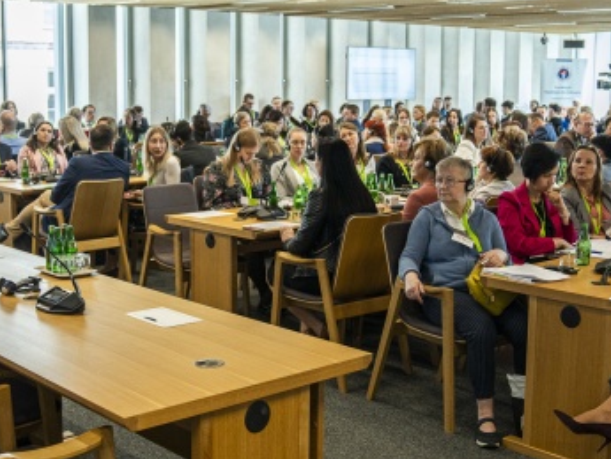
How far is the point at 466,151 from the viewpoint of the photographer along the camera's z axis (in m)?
9.83

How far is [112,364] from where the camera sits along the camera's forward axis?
2.86 meters

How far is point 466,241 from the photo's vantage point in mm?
4808

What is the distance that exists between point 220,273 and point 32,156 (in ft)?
11.8

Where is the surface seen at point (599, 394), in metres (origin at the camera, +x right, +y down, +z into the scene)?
(1.19, 0.67, 4.06)

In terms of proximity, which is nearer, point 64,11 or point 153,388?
point 153,388

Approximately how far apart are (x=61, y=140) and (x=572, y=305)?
25.2ft

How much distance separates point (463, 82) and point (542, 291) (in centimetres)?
1967

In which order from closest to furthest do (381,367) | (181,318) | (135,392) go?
1. (135,392)
2. (181,318)
3. (381,367)

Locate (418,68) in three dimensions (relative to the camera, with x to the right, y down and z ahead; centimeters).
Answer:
(255, -363, 2224)

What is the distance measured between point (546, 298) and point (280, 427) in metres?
1.75

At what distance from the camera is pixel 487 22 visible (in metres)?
19.8

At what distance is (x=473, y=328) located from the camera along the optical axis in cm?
457

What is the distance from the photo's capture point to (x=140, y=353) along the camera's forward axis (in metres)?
2.98

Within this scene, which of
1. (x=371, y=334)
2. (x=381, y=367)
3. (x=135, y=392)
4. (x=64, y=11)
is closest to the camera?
(x=135, y=392)

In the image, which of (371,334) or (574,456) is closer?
(574,456)

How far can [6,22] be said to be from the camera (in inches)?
615

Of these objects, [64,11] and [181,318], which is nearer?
[181,318]

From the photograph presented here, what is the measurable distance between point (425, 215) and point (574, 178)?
1310 millimetres

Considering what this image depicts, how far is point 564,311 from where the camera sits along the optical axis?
412 cm

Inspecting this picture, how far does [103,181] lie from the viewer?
7.00 meters

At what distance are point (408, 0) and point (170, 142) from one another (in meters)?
7.03

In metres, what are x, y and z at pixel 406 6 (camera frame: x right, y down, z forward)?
(1.60, -3.56, 15.71)
